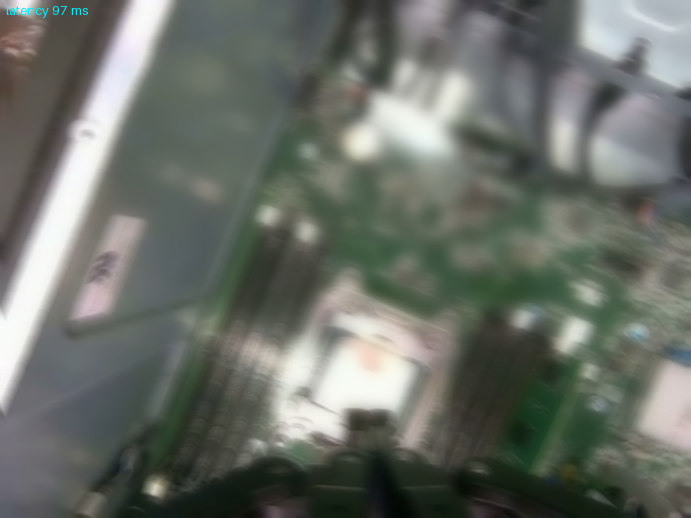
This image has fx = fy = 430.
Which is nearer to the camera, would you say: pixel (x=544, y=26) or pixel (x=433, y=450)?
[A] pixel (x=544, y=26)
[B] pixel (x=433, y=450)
A
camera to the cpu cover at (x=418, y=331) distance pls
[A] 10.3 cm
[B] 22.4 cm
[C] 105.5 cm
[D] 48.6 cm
B
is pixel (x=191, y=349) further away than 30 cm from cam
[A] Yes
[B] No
B
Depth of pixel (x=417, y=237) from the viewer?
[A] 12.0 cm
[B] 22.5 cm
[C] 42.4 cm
B
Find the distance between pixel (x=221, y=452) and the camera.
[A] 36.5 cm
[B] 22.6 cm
B
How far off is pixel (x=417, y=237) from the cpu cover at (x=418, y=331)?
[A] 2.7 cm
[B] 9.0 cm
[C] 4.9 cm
C
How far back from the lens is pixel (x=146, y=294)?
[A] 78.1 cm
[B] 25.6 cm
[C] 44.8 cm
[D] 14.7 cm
D
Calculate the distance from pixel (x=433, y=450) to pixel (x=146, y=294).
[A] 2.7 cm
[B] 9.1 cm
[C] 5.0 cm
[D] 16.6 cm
D
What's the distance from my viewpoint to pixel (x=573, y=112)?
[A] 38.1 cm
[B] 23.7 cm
B
